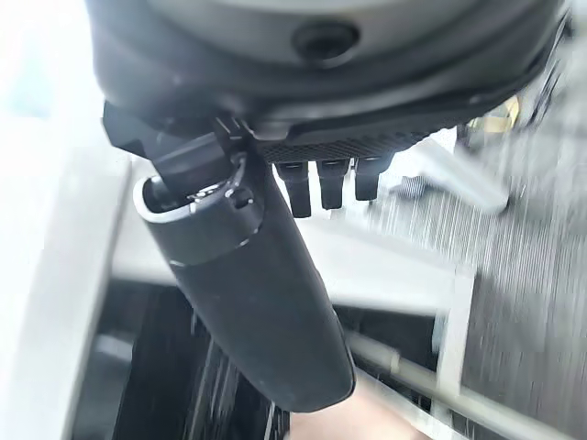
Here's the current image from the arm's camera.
The front-to-back separation from the spot at pixel (221, 317) back to the spot at pixel (581, 235) is 45.9cm.
As the crow flies, the spot at pixel (91, 233) to the spot at pixel (491, 156) is 81.2cm.
The straight-line distance between the spot at pixel (221, 317) and the spot at pixel (283, 240) is 2.5cm.
